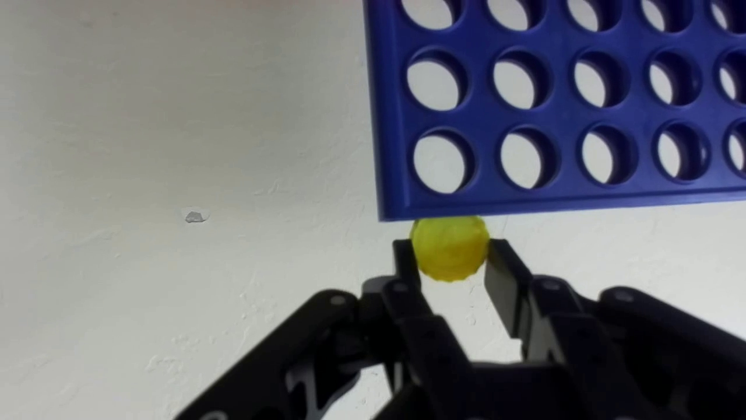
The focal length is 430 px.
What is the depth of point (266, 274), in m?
0.344
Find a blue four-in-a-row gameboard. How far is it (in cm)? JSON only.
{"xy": [697, 47], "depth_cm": 18.6}
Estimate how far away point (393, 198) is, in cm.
15.8
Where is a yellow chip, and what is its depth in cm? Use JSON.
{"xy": [449, 238], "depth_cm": 16.5}
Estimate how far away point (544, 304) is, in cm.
11.6
